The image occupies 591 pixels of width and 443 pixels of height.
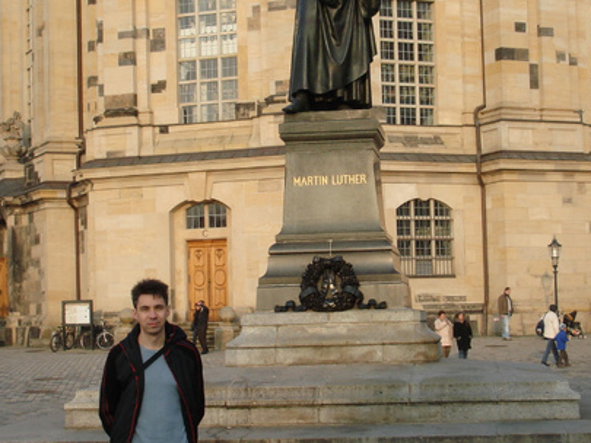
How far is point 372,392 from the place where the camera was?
1247 centimetres

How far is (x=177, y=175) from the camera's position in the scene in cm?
3608

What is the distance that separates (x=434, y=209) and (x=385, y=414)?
25157 mm

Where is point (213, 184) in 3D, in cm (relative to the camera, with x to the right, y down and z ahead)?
(-251, -114, 3588)

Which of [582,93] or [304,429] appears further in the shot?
[582,93]

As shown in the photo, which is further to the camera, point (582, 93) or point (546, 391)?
point (582, 93)

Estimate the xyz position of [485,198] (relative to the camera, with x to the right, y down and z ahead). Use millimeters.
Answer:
(6101, -727, 37464)

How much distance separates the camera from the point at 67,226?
4060 centimetres

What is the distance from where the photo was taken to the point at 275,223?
35.0 meters

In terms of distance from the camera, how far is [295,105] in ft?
50.0

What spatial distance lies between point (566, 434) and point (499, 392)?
1.18 m

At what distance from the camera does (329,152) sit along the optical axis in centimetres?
1501

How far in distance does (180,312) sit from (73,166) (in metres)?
7.90

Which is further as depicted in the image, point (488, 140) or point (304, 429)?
point (488, 140)

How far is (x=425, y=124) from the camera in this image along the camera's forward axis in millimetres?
37900

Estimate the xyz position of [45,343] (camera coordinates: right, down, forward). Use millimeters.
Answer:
(-8498, 4151, 39841)

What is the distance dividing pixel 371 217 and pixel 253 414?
341 cm

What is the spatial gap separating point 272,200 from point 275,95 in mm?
3181

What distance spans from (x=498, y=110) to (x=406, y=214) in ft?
14.5

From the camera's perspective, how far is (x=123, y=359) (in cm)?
591

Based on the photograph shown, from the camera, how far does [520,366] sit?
14727 mm
